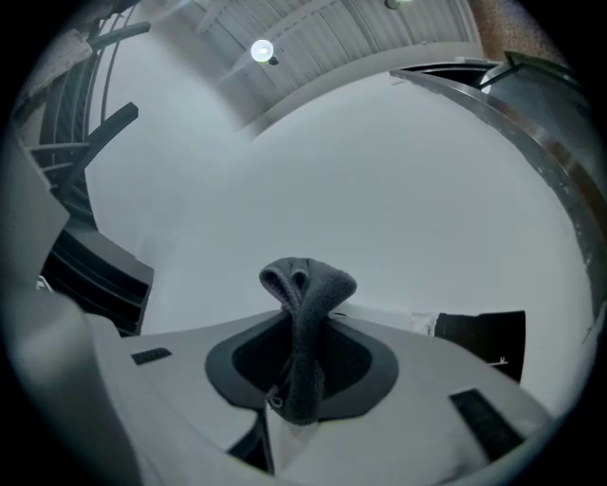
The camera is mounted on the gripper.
Question: Depth reading at the spot at (395, 178)? Measure in cm.
Answer: 15.8 cm

Question: I'd like the distance from the camera to the spot at (312, 223). Measure in cm.
Answer: 19.1 cm

Question: How far does the camera sit from the spot at (293, 283)? Measure in cm.
Answer: 9.6 cm

Question: Given the spot at (352, 175) and the spot at (252, 311), return the one farther from the camera.
Answer: The spot at (352, 175)

Question: the depth at the spot at (425, 149)? Measure in cm.
Answer: 15.5 cm

Question: Tell me if the spot at (365, 227) is beyond 40 cm from the camera. Reply YES or NO.
Answer: NO

